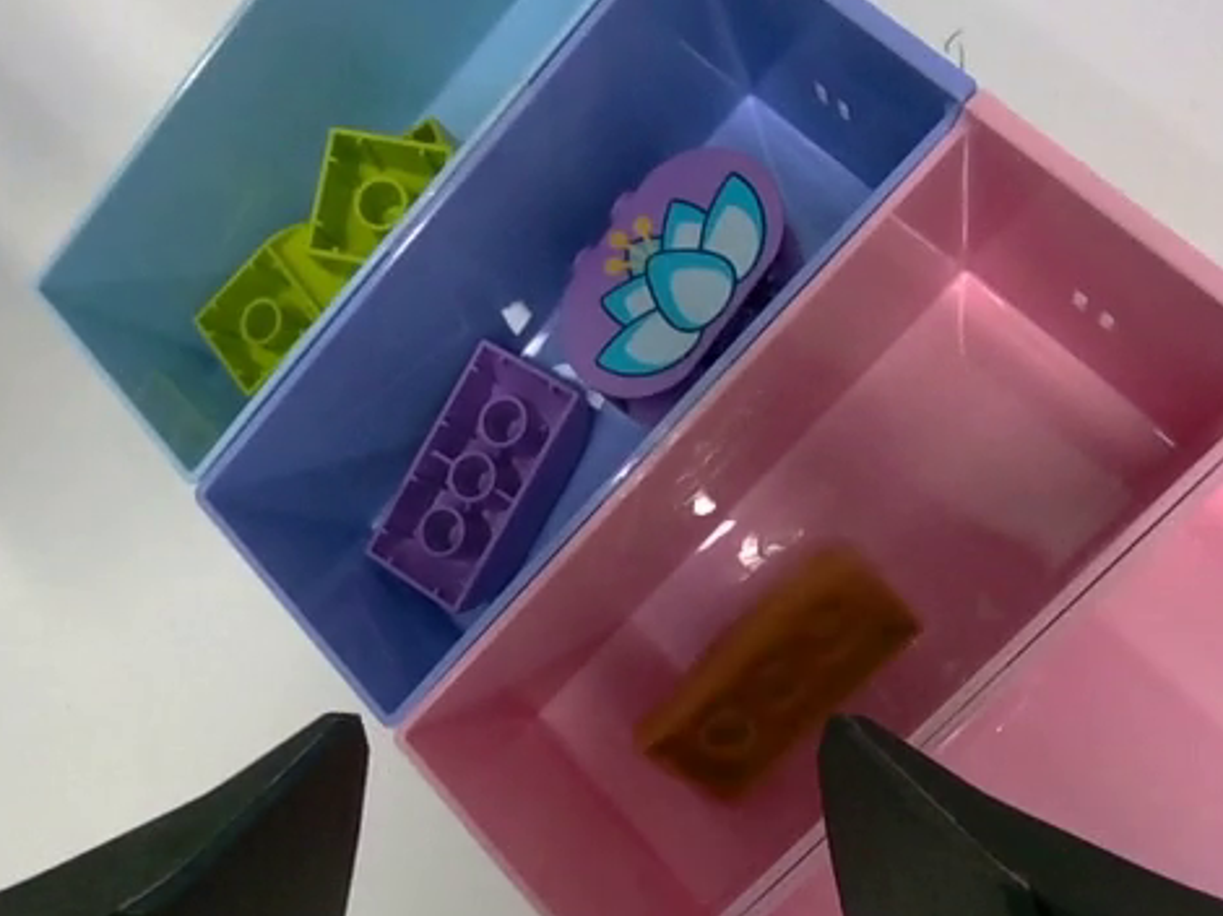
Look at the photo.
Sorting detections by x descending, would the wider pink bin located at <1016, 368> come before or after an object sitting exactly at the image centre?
before
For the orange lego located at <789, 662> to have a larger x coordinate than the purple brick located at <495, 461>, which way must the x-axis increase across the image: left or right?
right
